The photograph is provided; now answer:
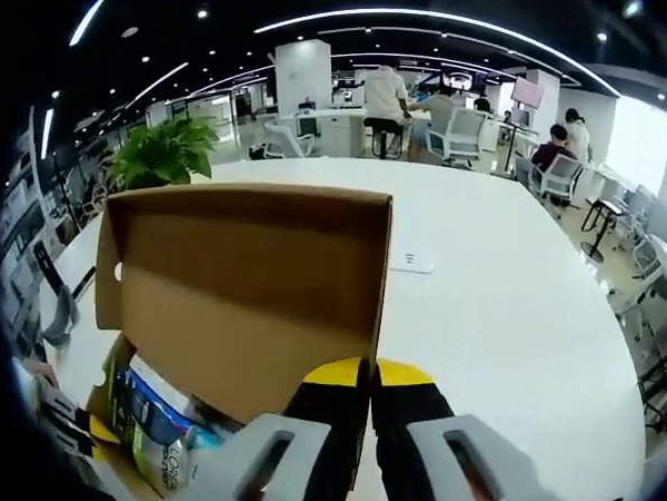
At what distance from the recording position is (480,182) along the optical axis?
685 mm

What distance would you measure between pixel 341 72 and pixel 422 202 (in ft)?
18.626

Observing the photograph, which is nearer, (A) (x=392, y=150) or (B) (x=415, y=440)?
(B) (x=415, y=440)

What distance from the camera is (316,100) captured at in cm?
448.8

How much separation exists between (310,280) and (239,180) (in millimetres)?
771

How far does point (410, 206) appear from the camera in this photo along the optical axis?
1.795 ft

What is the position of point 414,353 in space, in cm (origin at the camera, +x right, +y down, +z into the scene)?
(9.8, 12.8, 25.9)

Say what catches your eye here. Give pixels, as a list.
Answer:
- raised lid [251,284]

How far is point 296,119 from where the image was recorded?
2.942m

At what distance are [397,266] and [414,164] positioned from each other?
23.55 inches

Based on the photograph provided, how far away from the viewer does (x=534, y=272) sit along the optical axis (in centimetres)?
33.3

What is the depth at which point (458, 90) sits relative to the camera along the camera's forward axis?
2.187 metres

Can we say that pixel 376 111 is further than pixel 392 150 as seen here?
No

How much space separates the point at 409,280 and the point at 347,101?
5.694 m

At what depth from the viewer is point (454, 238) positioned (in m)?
0.434

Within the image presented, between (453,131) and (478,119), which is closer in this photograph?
(478,119)

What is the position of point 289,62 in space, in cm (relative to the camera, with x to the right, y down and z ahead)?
(-109.3, -408.2, 385.7)

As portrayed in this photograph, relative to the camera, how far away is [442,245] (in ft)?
1.378
